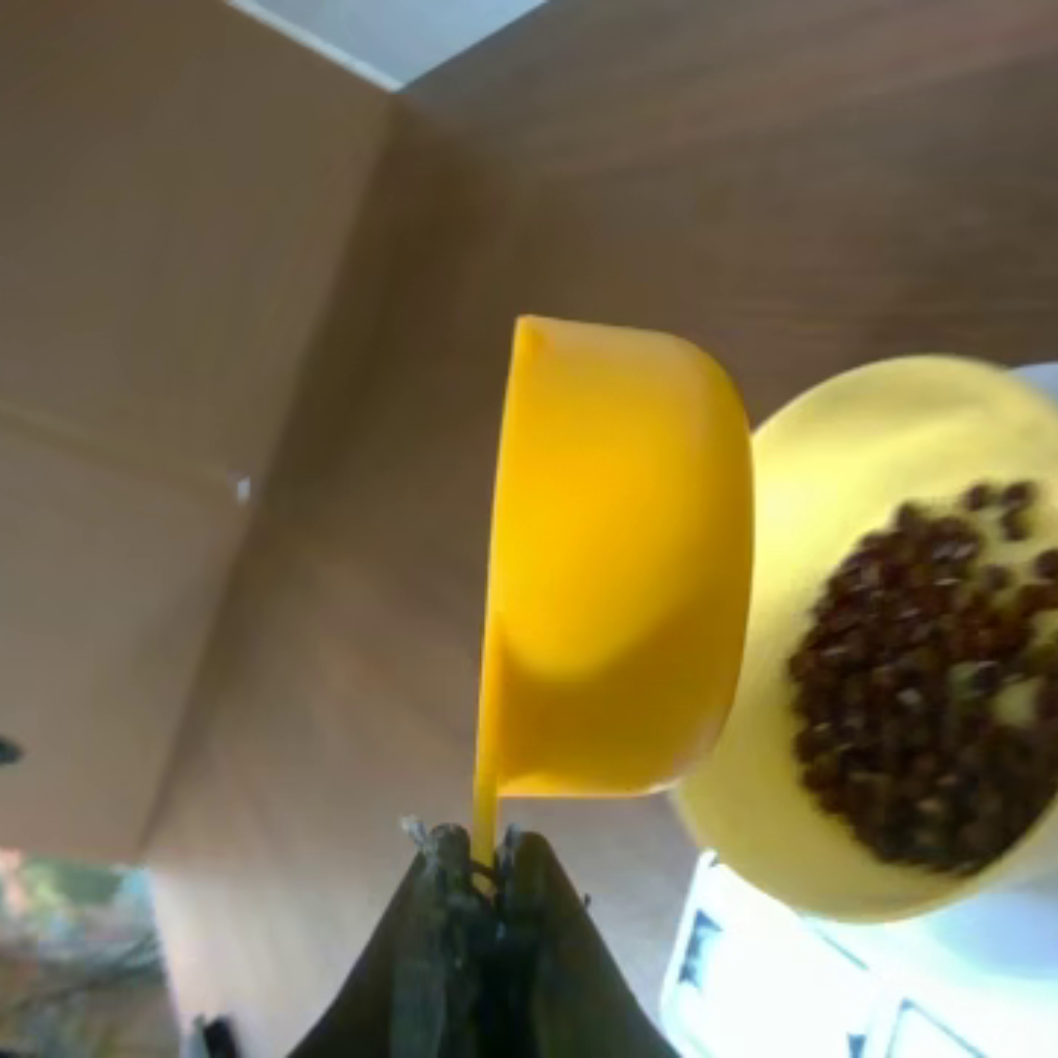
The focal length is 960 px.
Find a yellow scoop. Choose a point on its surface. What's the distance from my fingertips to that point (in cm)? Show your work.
Where the fingertips would meet: at (498, 878), depth ≈ 9.5 cm
Yellow scoop: at (621, 468), depth ≈ 10.5 cm
Forward = object depth - fingertip depth = 10.5 - 9.5 = 1.0 cm
Right of the fingertips ≈ 1.4 cm
Down from the fingertips ≈ -4.1 cm
Total distance = sqrt(forward^2 + right^2 + down^2) = sqrt(1.0^2 + 1.4^2 + (-4.1)^2) = 4.4 cm
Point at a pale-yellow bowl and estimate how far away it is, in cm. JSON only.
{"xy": [930, 424], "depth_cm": 21.6}
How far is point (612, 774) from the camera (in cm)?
10.5
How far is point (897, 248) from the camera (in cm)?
33.3
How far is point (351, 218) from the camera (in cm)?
93.3
